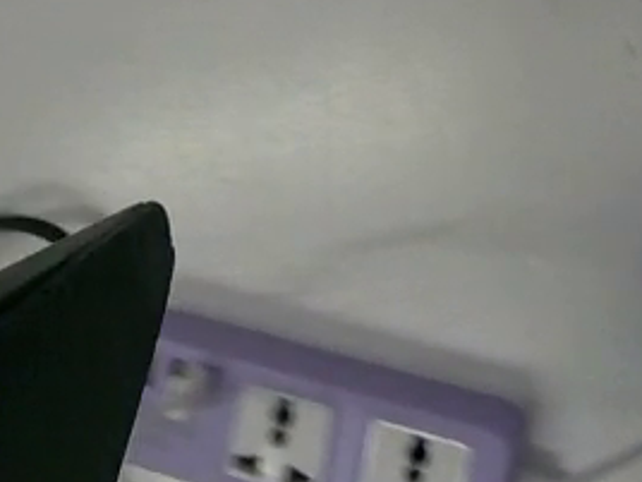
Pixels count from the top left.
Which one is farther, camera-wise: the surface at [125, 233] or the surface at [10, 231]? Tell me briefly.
Farther: the surface at [10, 231]

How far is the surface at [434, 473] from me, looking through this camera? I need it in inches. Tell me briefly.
Roughly 12.8 inches from the viewpoint.

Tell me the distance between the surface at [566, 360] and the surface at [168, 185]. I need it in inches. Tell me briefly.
Just about 6.5 inches.

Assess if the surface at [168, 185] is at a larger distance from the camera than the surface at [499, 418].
yep

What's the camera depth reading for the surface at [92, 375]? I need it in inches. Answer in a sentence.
It's about 5.1 inches away.

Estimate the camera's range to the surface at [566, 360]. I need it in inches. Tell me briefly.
Around 13.2 inches.

